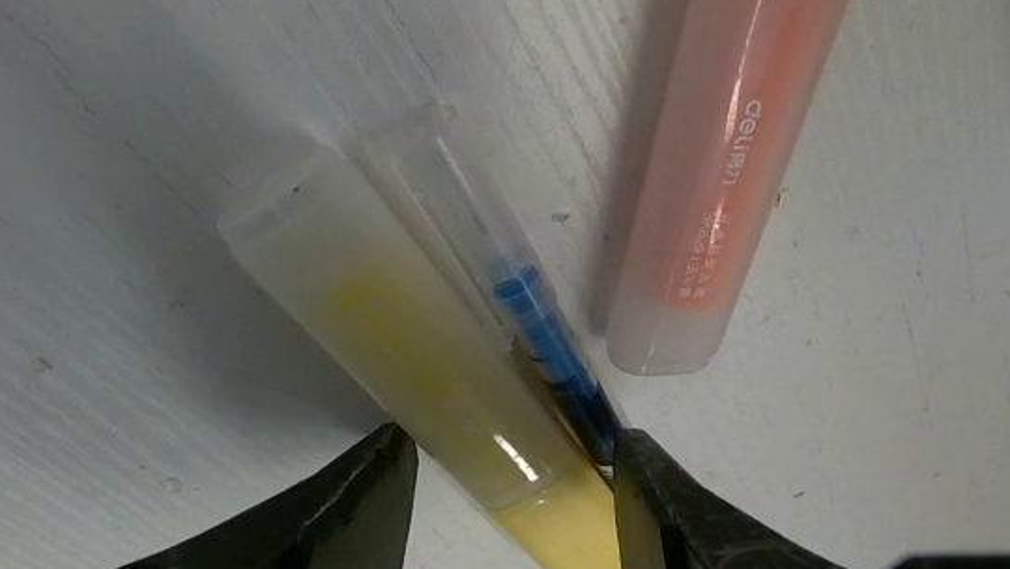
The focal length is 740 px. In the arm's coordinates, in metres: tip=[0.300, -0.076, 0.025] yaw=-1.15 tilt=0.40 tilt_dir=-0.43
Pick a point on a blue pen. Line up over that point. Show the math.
Blue pen: pixel (416, 160)
Going straight down, the gripper lands at: (511, 437)
Offset right in the image ≈ -0.012 m
Offset up in the image ≈ 0.058 m
Image right, in the arm's axes = (cos(yaw), sin(yaw)) = (cos(-1.15), sin(-1.15)) = (0.408, -0.913)
Image up, in the arm's axes = (-sin(yaw), cos(yaw)) = (0.913, 0.408)
Move = offset right * image right + offset up * image up = -0.012 * (0.408, -0.913) + 0.058 * (0.913, 0.408) = (0.048, 0.035) m
New position = tip + move = (0.300, -0.076) + (0.048, 0.035) = (0.348, -0.041) m
Length of the move = sqrt(0.048^2 + 0.035^2) = 0.059 m
Lined up already (within 0.02 m)? 0.059 >= 0.02, so no
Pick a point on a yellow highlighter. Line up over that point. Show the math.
Yellow highlighter: pixel (324, 246)
Going straight down, the gripper lands at: (511, 437)
Offset right in the image ≈ -0.029 m
Offset up in the image ≈ 0.049 m
Image right, in the arm's axes = (cos(yaw), sin(yaw)) = (cos(-1.15), sin(-1.15)) = (0.408, -0.913)
Image up, in the arm's axes = (-sin(yaw), cos(yaw)) = (0.913, 0.408)
Move = offset right * image right + offset up * image up = -0.029 * (0.408, -0.913) + 0.049 * (0.913, 0.408) = (0.033, 0.046) m
New position = tip + move = (0.300, -0.076) + (0.033, 0.046) = (0.333, -0.030) m
Length of the move = sqrt(0.033^2 + 0.046^2) = 0.057 m
Lined up already (within 0.02 m)? 0.057 >= 0.02, so no
